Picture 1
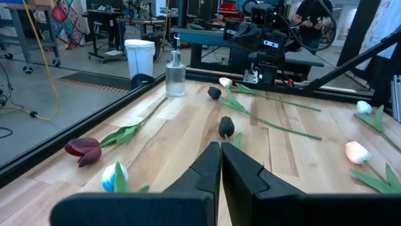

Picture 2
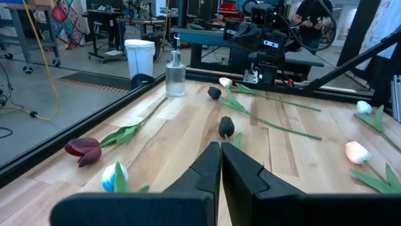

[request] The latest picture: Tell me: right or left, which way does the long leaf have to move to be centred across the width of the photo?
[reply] left
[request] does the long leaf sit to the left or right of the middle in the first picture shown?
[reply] right
